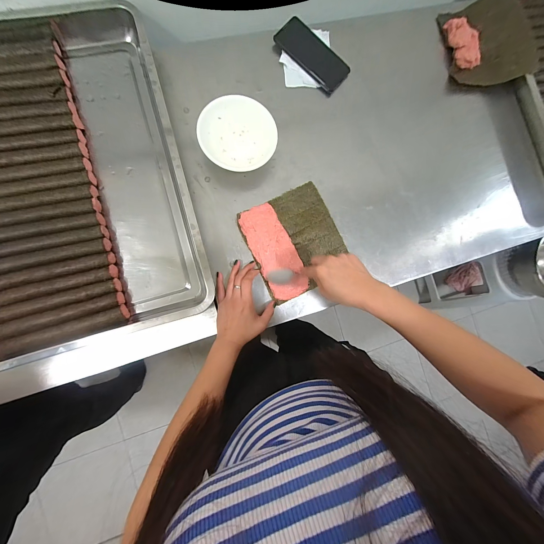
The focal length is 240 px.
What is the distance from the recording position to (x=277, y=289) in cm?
47.2

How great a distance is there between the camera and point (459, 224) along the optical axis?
21.23 inches

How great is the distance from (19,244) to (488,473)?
24.30 inches

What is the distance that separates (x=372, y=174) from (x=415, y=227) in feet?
0.492

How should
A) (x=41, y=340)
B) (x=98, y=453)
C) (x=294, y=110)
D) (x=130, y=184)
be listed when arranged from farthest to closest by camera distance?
(x=98, y=453)
(x=294, y=110)
(x=130, y=184)
(x=41, y=340)

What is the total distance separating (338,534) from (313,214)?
45.4cm

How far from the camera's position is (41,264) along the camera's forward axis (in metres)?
0.404

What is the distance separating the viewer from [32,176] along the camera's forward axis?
0.412 meters

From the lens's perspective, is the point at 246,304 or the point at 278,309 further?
the point at 278,309

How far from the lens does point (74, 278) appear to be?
0.413 m

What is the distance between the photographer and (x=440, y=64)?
0.560 metres

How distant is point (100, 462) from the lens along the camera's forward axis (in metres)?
1.154

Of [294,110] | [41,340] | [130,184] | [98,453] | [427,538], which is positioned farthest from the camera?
[98,453]

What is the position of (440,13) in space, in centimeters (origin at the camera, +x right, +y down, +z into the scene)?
(40.3, -62.1, 57.6)

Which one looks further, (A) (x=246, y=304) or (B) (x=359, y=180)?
(B) (x=359, y=180)

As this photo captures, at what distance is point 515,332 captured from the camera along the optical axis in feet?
4.875

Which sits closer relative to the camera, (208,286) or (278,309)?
(208,286)

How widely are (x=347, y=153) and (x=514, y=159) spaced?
463 mm

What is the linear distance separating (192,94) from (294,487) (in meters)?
0.624

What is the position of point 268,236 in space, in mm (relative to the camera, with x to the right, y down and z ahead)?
(-7, -70, 475)

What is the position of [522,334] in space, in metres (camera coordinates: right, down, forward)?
(1.538, 0.381, 1.473)

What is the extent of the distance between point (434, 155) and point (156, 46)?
0.638m

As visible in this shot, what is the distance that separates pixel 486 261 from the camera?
3.235ft
